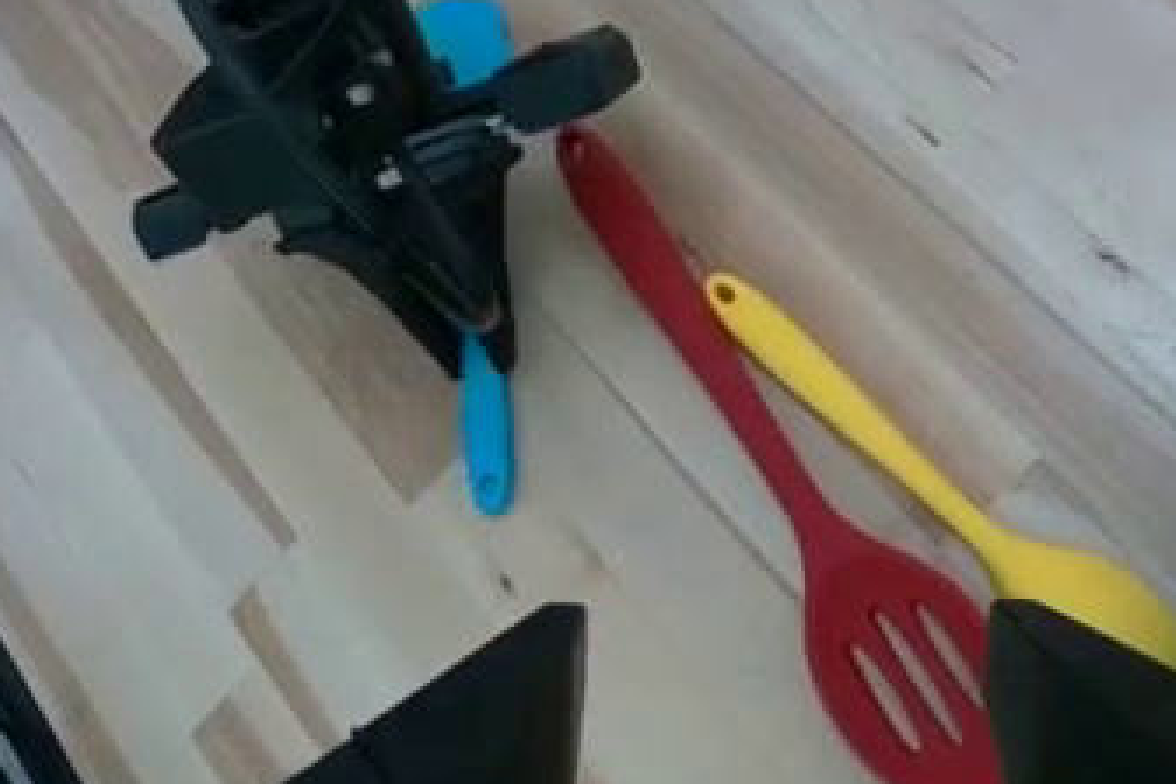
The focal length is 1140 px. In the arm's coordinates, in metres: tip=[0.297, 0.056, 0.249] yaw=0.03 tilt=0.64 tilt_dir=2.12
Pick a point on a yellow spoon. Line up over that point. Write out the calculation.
Yellow spoon: pixel (1027, 572)
Spot straight below the gripper: (1012, 651)
Offset right in the picture ~ 0.006 m
Offset up in the picture ~ 0.024 m
Picture right, in the arm's axes = (cos(yaw), sin(yaw)) = (cos(0.03), sin(0.03)) = (1.000, 0.030)
Picture up, in the arm's axes = (-sin(yaw), cos(yaw)) = (-0.030, 1.000)
Move = offset right * picture right + offset up * picture up = 0.006 * (1.000, 0.030) + 0.024 * (-0.030, 1.000) = (0.005, 0.024) m
New position = tip + move = (0.297, 0.056) + (0.005, 0.024) = (0.302, 0.080) m
Distance to move = sqrt(0.005**2 + 0.024**2) = 0.025 m
Already lined up (within 0.02 m)? 0.025 >= 0.02, so no
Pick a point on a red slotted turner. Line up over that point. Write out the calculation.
Red slotted turner: pixel (904, 705)
Spot straight below the gripper: (1012, 651)
Offset right in the picture ~ -0.033 m
Offset up in the picture ~ -0.016 m
Picture right, in the arm's axes = (cos(yaw), sin(yaw)) = (cos(0.03), sin(0.03)) = (1.000, 0.030)
Picture up, in the arm's axes = (-sin(yaw), cos(yaw)) = (-0.030, 1.000)
Move = offset right * picture right + offset up * picture up = -0.033 * (1.000, 0.030) + (-0.016) * (-0.030, 1.000) = (-0.033, -0.017) m
New position = tip + move = (0.297, 0.056) + (-0.033, -0.017) = (0.264, 0.039) m
Distance to move = sqrt((-0.033)**2 + (-0.017)**2) = 0.037 m
Already lined up (within 0.02 m)? 0.037 >= 0.02, so no
